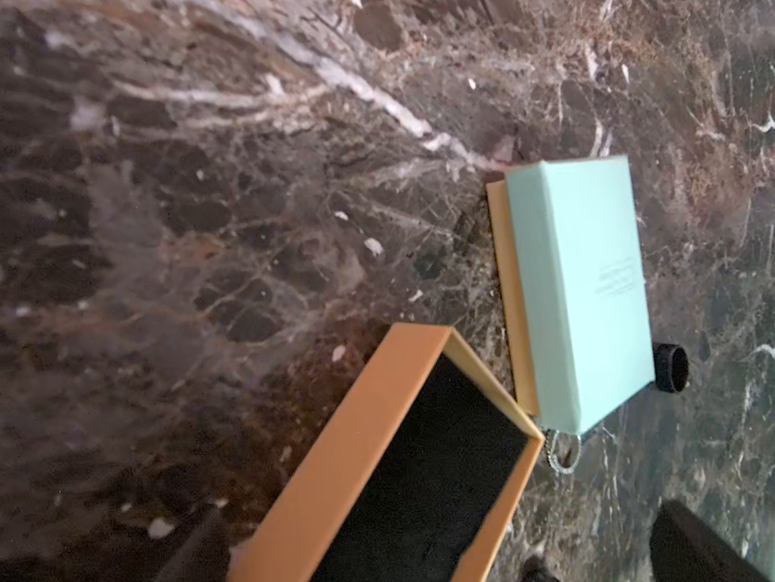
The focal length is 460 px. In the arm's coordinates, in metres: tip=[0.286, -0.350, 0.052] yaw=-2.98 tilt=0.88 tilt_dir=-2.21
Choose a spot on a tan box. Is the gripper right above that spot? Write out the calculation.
Tan box: at (273, 568)
Going straight down, the gripper lands at: (396, 504)
Error right in the picture ≈ -0.025 m
Error up in the picture ≈ -0.007 m
Picture right, in the arm's axes = (cos(yaw), sin(yaw)) = (cos(-2.98), sin(-2.98)) = (-0.987, -0.161)
Picture up, in the arm's axes = (-sin(yaw), cos(yaw)) = (0.161, -0.987)
Move = error right × picture right + error up × picture up = -0.025 × (-0.987, -0.161) + (-0.007) × (0.161, -0.987) = (0.024, 0.011) m
New position = tip + move = (0.286, -0.350) + (0.024, 0.011) = (0.310, -0.339) m
Length of the move = √(0.024² + 0.011²) = 0.026 m
Lined up (within 0.02 m)? 0.026 ≥ 0.02, so no
